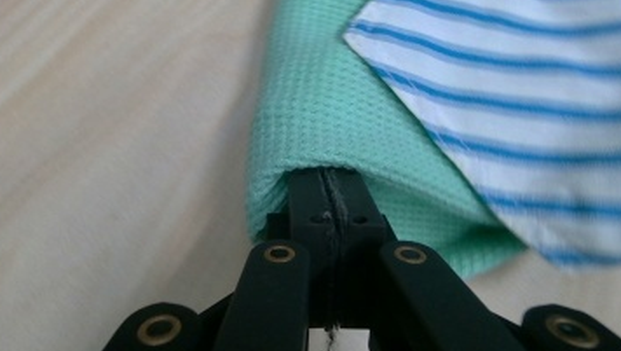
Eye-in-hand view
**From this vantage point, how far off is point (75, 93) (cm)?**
Around 11.7cm.

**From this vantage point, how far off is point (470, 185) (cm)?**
Around 10.9cm.

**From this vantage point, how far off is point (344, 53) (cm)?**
Around 11.1cm.

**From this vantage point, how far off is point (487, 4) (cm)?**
Around 14.2cm.

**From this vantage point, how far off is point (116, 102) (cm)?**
Around 11.9cm.

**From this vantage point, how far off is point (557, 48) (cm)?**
Around 14.6cm.

